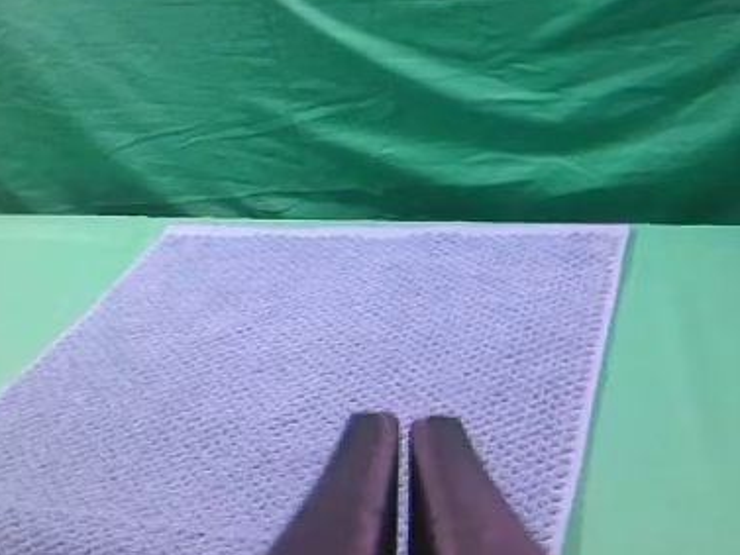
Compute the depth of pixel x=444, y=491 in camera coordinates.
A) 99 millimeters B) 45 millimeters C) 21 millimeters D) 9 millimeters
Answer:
A) 99 millimeters
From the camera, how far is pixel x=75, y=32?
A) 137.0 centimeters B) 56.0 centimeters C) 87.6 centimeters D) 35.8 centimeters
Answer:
C) 87.6 centimeters
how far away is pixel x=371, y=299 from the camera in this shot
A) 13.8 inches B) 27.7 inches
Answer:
B) 27.7 inches
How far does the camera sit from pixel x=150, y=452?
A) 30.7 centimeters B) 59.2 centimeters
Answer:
B) 59.2 centimeters
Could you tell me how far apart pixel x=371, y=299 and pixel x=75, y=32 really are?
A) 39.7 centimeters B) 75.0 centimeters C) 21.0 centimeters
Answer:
A) 39.7 centimeters
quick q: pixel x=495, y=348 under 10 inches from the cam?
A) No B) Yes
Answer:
A) No
